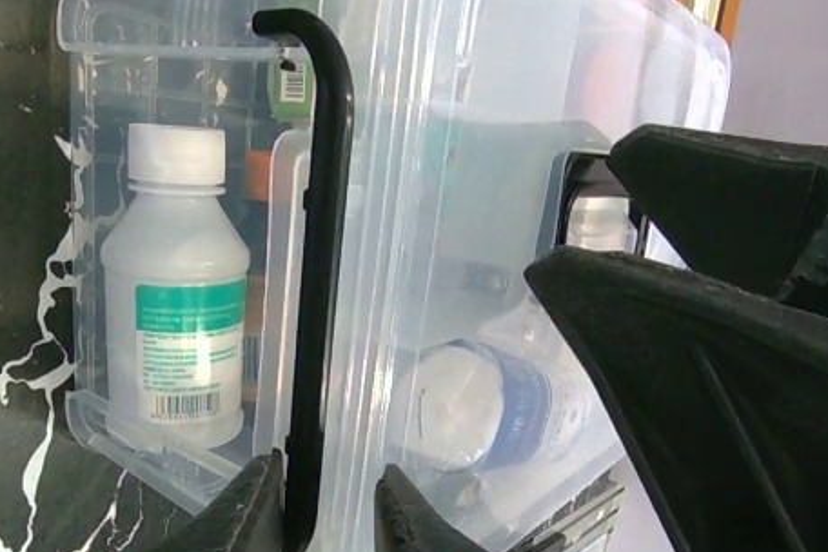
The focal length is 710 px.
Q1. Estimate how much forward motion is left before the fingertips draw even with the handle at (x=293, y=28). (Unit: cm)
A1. 4.1 cm.

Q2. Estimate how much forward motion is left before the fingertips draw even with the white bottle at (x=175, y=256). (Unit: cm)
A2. 7.9 cm.

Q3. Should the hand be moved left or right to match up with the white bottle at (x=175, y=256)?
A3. Left.

